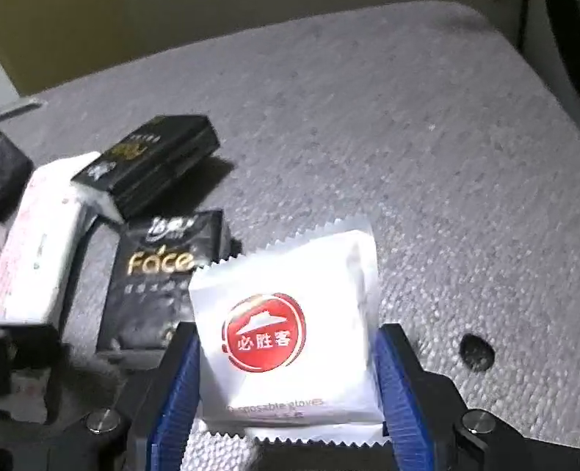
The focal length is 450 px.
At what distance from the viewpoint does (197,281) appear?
0.12 meters

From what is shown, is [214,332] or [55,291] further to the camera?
[55,291]

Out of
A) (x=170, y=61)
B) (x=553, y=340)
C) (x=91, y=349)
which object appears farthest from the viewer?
(x=170, y=61)

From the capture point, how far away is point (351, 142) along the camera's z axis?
20.3cm

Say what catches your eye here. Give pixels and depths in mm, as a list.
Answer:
- grey worktop (432, 166): 187 mm
- white glove sachet (286, 334): 109 mm

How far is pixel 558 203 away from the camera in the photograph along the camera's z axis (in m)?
0.16

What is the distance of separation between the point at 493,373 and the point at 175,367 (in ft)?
0.33

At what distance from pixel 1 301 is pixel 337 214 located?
0.477ft

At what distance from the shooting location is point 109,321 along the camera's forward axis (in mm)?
145

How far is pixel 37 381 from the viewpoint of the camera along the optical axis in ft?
0.47

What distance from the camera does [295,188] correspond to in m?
0.19

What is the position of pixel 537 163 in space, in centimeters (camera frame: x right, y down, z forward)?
(11.0, -3.1, 17.7)

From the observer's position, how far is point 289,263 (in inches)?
4.48

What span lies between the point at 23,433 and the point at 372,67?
0.25 meters

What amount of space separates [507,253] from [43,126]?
0.928ft

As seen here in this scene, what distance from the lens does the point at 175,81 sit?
0.861ft

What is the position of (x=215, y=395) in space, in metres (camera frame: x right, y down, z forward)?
(-0.019, 0.040, 0.108)

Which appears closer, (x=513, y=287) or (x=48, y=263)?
(x=513, y=287)
